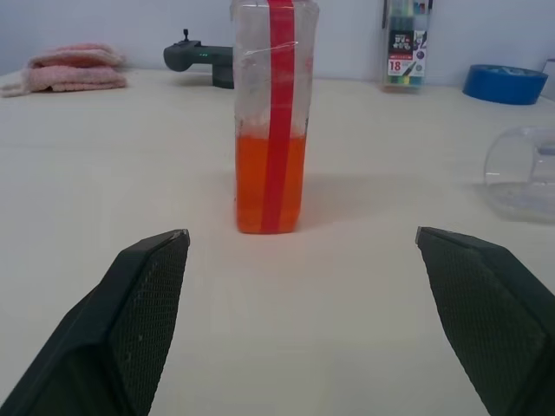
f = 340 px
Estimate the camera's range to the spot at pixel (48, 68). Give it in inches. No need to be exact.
20 in from the camera.
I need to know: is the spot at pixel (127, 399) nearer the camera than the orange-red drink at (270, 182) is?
yes
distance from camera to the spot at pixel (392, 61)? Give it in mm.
That's 595 mm.
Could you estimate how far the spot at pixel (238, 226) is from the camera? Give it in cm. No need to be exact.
It's 22 cm away.
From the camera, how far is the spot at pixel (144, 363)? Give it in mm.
Depth: 68 mm.
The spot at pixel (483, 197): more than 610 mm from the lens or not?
no
